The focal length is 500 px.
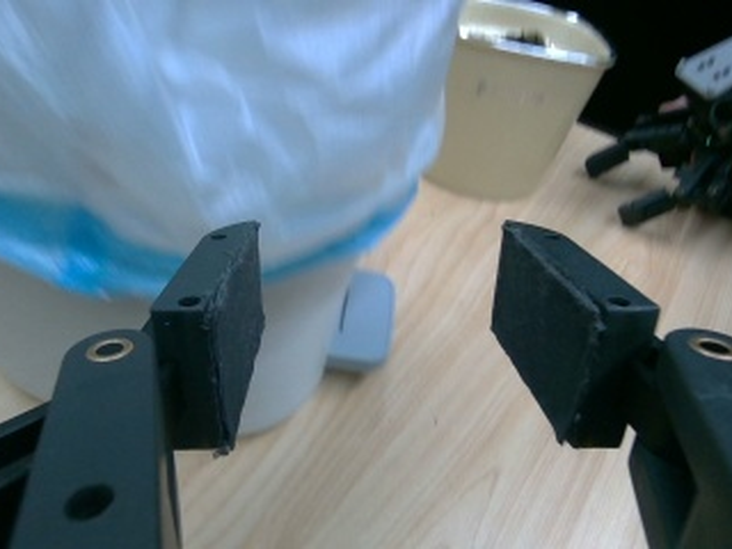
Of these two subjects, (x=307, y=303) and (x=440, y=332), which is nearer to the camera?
(x=307, y=303)

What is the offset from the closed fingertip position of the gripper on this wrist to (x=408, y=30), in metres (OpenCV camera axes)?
(0.005, -0.062, 0.010)

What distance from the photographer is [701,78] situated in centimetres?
40.8

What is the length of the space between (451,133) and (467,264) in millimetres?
114

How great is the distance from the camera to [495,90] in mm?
376

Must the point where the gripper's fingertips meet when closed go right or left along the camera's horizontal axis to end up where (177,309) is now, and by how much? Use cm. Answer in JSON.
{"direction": "left", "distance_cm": 3.4}

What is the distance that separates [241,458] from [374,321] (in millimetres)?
99

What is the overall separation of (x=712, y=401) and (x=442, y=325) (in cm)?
26.4

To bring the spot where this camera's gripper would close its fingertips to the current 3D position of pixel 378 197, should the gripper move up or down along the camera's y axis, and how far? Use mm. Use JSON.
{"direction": "up", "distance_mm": 25}

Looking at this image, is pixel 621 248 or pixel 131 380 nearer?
pixel 131 380

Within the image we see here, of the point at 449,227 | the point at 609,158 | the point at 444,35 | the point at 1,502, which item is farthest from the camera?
the point at 609,158

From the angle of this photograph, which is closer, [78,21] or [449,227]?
[78,21]

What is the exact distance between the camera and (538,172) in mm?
444

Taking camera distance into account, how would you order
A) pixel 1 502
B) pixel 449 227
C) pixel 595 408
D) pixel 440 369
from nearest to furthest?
pixel 1 502 → pixel 595 408 → pixel 440 369 → pixel 449 227

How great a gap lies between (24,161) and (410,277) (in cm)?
27.4

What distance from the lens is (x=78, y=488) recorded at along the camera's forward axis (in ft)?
0.163

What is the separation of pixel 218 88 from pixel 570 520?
0.250m

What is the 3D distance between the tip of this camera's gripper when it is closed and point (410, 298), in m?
0.230

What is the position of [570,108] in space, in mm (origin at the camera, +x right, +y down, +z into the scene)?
(159, -129, 393)

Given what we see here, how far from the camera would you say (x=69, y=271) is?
0.123m

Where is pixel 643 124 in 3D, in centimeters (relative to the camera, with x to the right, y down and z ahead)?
(26.7, -14.4, 48.6)

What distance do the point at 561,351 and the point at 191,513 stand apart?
0.193m

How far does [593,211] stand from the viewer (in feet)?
1.541

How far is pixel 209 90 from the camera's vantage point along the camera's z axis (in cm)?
10.4

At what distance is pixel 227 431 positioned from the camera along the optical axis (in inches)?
3.36

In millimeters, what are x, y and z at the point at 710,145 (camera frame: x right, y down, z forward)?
(288, -108, 425)

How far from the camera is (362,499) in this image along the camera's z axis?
0.234 meters
